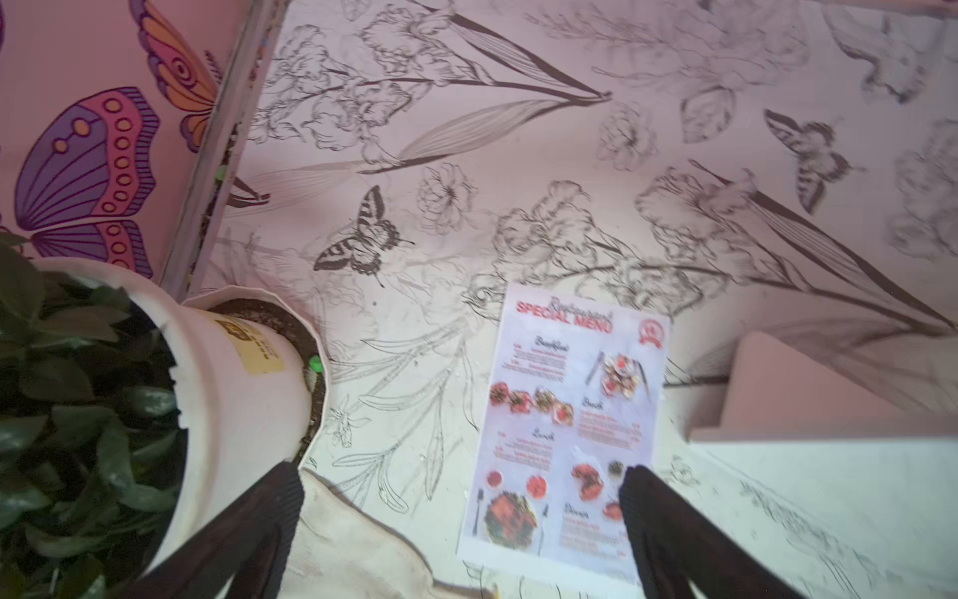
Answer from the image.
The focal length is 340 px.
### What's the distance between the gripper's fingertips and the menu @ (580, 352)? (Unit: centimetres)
21.1 cm

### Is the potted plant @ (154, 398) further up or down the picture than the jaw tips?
up

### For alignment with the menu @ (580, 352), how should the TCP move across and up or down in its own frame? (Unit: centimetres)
right by 9.8 cm / down by 8.1 cm

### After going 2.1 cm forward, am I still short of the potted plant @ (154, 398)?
yes

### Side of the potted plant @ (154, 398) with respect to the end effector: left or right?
left

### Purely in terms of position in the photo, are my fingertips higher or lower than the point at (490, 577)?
higher

